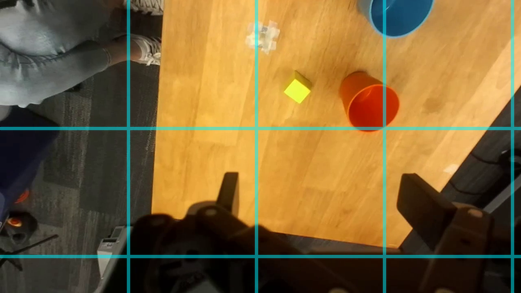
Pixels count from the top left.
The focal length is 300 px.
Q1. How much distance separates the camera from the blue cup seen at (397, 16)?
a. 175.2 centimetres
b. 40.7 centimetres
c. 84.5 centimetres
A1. b

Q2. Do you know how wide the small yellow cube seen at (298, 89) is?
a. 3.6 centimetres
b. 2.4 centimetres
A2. a

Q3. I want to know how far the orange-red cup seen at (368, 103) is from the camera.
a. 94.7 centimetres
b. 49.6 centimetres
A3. b

